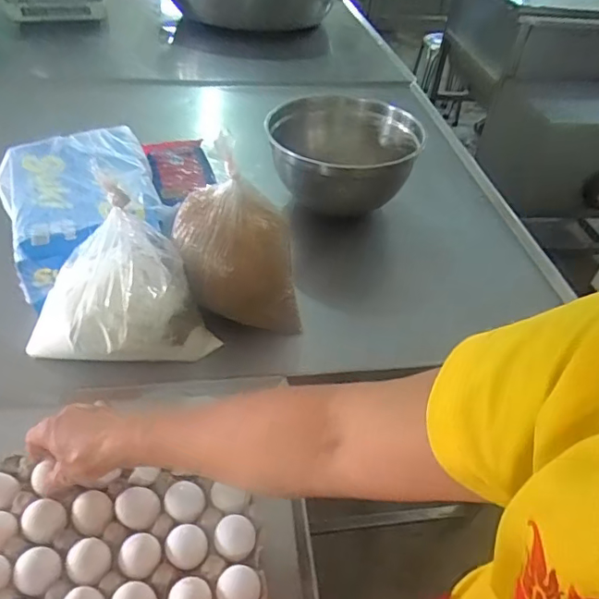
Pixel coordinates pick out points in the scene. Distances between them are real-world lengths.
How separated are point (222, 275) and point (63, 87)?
1.148 meters

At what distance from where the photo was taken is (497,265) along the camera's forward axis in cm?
100.3

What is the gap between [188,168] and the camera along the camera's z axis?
1.086m

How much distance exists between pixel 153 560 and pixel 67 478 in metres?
0.119

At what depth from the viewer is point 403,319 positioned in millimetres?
948

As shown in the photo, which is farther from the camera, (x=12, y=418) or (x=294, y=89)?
(x=294, y=89)

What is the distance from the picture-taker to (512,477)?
0.263 metres

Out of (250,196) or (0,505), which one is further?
(250,196)

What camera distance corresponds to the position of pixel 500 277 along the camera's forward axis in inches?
38.94

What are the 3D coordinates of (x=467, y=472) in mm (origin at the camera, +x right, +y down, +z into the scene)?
(91, 94, 282)

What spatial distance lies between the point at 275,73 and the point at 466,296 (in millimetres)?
1048

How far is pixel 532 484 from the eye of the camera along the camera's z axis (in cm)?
21.4

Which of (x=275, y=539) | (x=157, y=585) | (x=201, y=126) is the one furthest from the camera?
(x=201, y=126)

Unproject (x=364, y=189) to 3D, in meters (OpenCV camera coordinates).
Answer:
(0.121, -0.203, 0.960)

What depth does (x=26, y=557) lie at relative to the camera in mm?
488

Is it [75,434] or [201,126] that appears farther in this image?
[201,126]

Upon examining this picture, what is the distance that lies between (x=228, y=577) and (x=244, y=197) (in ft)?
1.611

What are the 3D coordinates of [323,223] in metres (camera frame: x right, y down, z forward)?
(0.047, -0.147, 0.997)

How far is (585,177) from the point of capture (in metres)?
2.148

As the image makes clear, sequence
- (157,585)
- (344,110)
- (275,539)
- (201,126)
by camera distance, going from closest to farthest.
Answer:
(157,585) → (275,539) → (344,110) → (201,126)

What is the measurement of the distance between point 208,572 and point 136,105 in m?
1.376

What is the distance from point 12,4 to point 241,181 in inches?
58.02

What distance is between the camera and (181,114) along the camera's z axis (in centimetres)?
148.7
